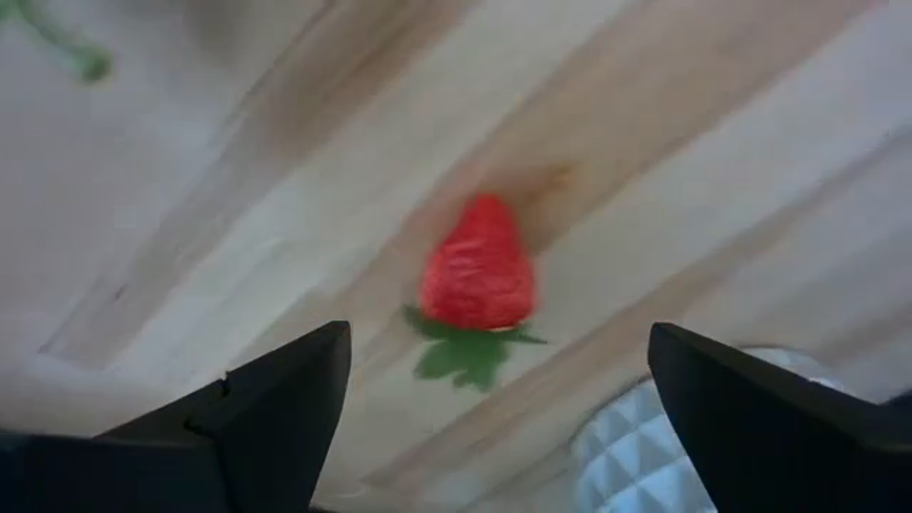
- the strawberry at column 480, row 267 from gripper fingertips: 2 cm.
